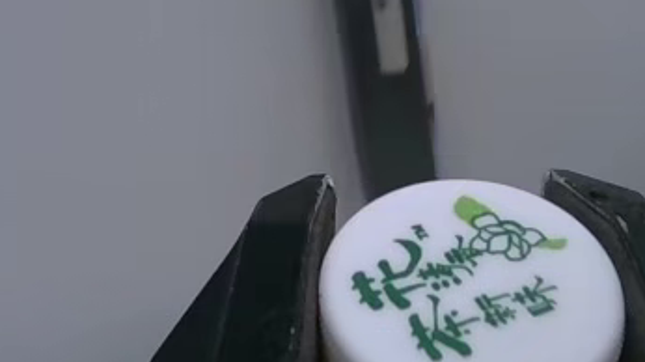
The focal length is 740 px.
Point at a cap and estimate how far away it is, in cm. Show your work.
Pixel: (472, 301)
Edge pixels: (325, 349), (617, 349)
Apparent size = 617 - 325 = 292 px
True size: about 2.8 cm
Depth = focal length * true size / apparent size = 740 * 2.8 / 292 = 7.1 cm
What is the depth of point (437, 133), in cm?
63.1
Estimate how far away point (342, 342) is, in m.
0.070
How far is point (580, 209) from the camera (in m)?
0.087
